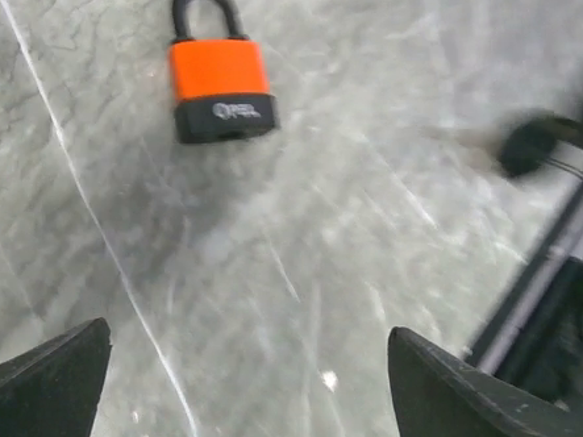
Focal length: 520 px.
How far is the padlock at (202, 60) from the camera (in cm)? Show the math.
Real size: about 4.1 cm
Endpoints: (171, 64), (260, 54)
Size in pixels = sqrt((260 - 171)^2 + (64 - 54)^2) = 90 px
Distance = focal length * real size / size in pixels = 520 * 4.1 / 90 = 23.7 cm
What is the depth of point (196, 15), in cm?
24.2
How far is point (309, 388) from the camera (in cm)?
28.3
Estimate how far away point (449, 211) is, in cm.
32.6
